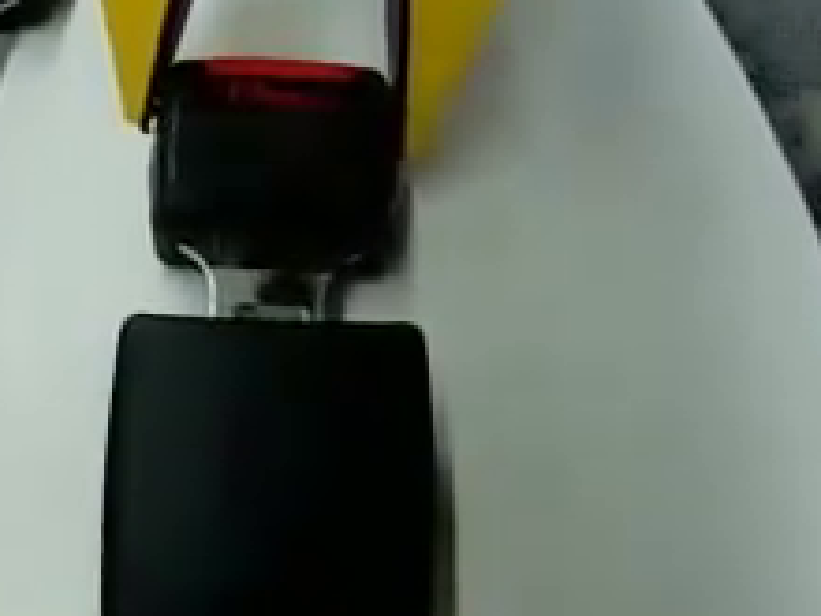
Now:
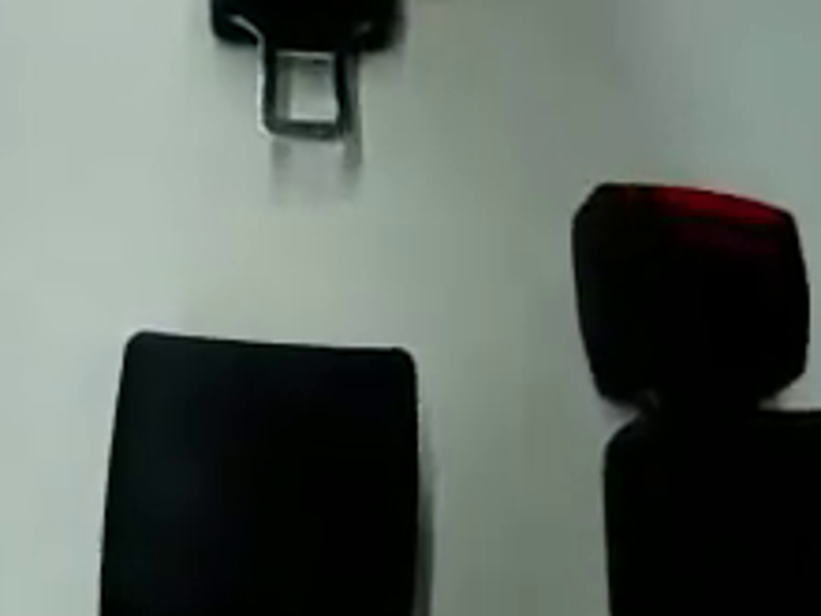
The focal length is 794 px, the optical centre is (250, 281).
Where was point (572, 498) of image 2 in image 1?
hidden
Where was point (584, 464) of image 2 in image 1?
hidden
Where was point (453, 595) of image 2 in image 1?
out of view
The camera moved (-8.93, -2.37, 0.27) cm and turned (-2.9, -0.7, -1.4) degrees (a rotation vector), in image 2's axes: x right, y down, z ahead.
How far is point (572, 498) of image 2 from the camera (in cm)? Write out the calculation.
Same point in image 1: hidden, so can't triangulate
Depth by eye ≈ 14.9 cm
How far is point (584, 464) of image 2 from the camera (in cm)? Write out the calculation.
Same point in image 1: hidden, so can't triangulate
Depth by eye ≈ 15.3 cm
